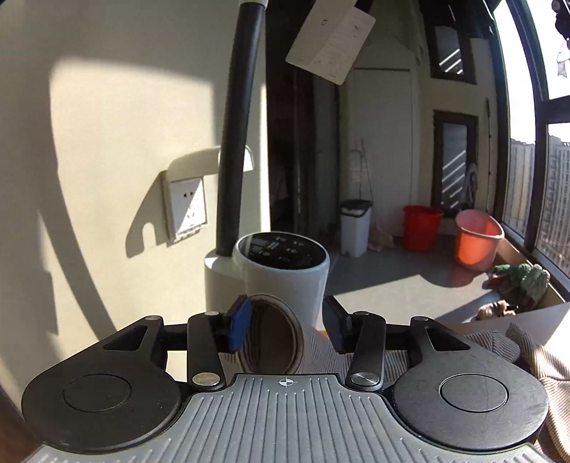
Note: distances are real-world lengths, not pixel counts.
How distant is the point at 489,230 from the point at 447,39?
1.765 m

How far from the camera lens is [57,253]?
253 mm

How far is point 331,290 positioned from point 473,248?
1.094 metres

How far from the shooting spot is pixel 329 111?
2.152 m

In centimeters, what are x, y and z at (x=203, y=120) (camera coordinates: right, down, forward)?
(-16.9, -23.2, 51.5)

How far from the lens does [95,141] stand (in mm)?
292

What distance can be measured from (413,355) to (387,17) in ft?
7.927

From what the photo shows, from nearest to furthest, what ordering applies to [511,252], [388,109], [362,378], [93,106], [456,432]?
[456,432]
[362,378]
[93,106]
[511,252]
[388,109]

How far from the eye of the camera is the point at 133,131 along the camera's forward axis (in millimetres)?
355

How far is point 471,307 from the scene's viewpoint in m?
1.256

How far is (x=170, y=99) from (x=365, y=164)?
6.712ft

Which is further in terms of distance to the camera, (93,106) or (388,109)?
(388,109)

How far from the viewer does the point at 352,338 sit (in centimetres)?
9.7

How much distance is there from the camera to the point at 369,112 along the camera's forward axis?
2119 mm

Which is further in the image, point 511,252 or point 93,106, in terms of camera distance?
point 511,252

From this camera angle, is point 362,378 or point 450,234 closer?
point 362,378

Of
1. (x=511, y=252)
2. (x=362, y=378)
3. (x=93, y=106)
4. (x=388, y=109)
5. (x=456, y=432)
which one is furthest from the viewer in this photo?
(x=388, y=109)

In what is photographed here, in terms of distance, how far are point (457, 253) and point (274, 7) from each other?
220.3 centimetres

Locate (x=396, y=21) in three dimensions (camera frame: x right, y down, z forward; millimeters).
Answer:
(877, -1664, 1517)

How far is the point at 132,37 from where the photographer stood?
0.295 m

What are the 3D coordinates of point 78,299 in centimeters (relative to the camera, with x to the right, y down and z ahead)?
(-28.5, 9.2, 28.5)

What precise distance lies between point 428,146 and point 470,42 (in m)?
1.207

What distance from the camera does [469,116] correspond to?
1831mm
